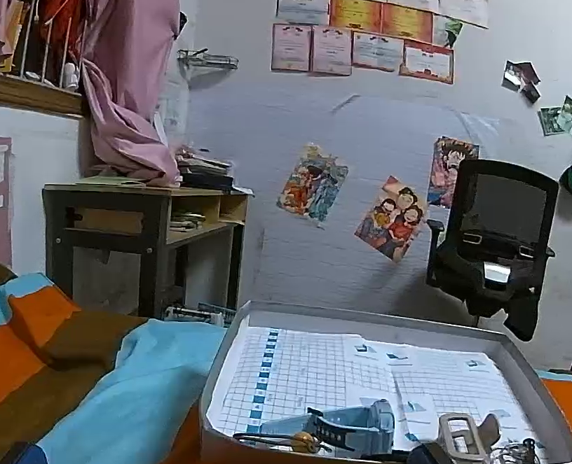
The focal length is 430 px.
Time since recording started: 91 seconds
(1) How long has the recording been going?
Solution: The recording has been going for 91 seconds.
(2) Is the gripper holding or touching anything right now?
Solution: I can't see a gripper clearly in this view, so I can't tell that it is holding or touching anything.
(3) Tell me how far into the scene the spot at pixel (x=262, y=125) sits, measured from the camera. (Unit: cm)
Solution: 226
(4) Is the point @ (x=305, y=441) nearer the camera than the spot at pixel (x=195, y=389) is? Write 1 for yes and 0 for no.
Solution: 1
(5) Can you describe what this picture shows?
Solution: It shows a bedroom with a colorful striped blanket, a shallow tray lined with grid-patterned paper holding a few objects, a dark-framed desk, a black office chair, and certificates and pictures on the wall.
